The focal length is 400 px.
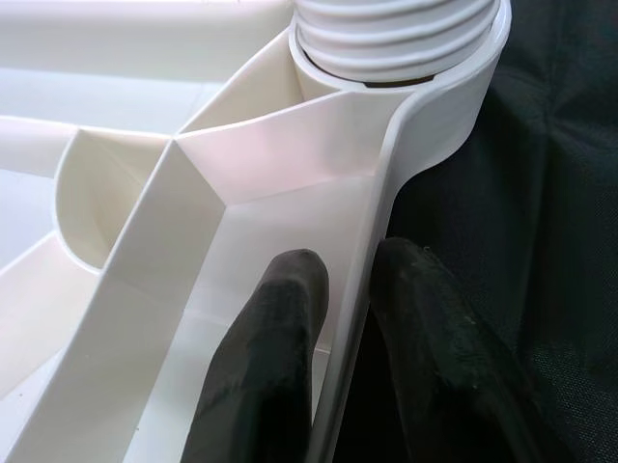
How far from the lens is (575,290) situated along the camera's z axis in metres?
0.107

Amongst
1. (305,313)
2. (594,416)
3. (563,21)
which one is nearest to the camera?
(305,313)

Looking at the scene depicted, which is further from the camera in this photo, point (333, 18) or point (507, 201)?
point (507, 201)

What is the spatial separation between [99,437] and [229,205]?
85mm

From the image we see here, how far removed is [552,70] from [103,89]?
20.6 cm

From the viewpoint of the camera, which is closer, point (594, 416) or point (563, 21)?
point (594, 416)

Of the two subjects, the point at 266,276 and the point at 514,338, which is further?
the point at 514,338

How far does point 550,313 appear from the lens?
105 millimetres

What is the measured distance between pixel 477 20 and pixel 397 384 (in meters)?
0.083

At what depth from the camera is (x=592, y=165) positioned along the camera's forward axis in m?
0.125

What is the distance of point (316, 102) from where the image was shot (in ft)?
0.354

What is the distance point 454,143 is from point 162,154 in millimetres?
93

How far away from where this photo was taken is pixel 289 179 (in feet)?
0.464

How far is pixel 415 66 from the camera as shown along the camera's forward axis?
3.66 inches

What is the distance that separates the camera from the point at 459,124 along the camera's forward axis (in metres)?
0.119

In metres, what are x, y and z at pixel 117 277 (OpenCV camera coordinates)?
(-0.055, 0.013, 0.110)

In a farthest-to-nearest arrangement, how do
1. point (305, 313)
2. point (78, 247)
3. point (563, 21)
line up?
point (563, 21) → point (78, 247) → point (305, 313)

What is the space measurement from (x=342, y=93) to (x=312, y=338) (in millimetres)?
65

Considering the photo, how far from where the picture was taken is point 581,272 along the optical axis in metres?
0.110

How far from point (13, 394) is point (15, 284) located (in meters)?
0.042

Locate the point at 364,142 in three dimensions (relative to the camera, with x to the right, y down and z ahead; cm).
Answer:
(1.6, -2.8, 12.3)

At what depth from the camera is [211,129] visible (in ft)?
0.392

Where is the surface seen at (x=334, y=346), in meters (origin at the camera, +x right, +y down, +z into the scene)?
(0.004, 0.022, 0.076)
